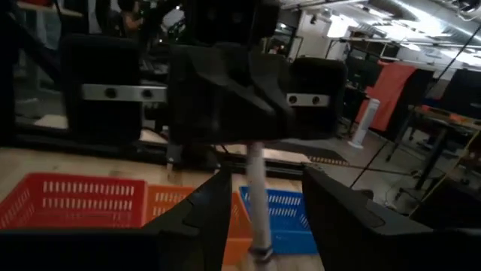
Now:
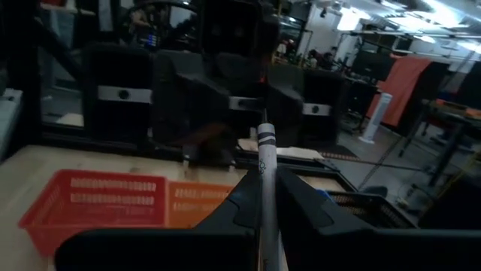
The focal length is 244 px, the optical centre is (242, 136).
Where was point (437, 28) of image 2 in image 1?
[422, 37]
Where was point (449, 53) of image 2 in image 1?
[433, 60]
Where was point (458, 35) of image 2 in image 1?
[441, 44]
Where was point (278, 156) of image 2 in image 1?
[266, 160]
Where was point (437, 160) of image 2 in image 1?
[423, 165]
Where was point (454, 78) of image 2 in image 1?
[437, 85]
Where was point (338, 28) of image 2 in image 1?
[328, 35]
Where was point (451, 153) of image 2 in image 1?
[436, 157]
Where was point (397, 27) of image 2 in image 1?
[385, 35]
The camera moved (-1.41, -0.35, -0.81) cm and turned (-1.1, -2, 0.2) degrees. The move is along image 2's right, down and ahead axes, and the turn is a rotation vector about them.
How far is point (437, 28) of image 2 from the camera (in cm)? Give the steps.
In image 1: (422, 37)
Lens distortion: small
Corrected for the turn = (422, 37) rotated by (1.1, 2, -0.2) degrees = (437, 28)
Shift in x = 437 − 437 = 0 px, too small to triangulate
Depth ≈ 453.0 cm
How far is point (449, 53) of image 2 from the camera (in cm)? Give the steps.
In image 1: (433, 60)
Lens distortion: small
Corrected for the turn = (433, 60) rotated by (1.1, 2, -0.2) degrees = (448, 52)
Shift in x = 448 − 449 = -1 px, too small to triangulate
Depth ≈ 444.5 cm
